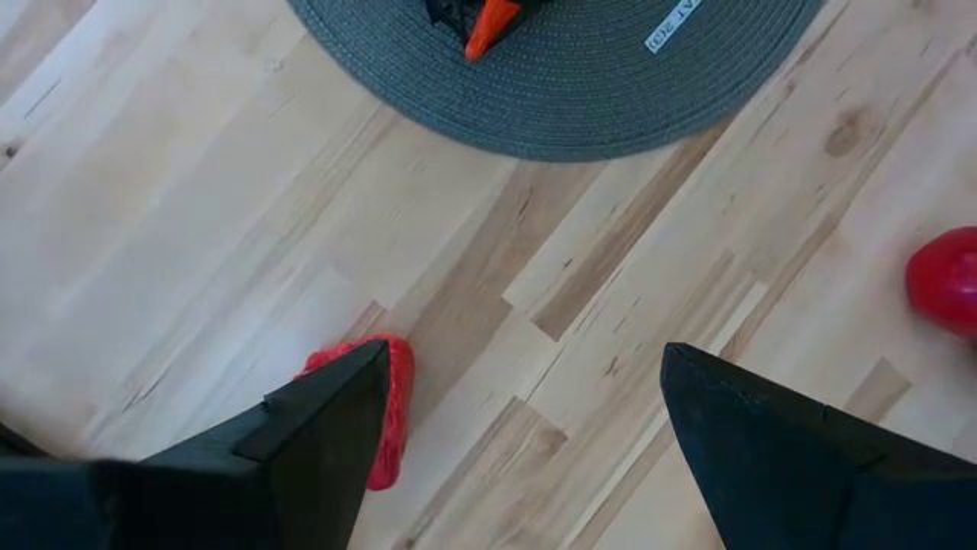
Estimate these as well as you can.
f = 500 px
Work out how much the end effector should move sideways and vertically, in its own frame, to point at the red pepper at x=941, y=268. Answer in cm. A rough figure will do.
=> right by 26; down by 4
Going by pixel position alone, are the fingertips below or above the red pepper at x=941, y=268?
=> below
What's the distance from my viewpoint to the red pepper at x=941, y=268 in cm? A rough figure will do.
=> 30
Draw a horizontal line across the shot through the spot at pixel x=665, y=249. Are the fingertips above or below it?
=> below
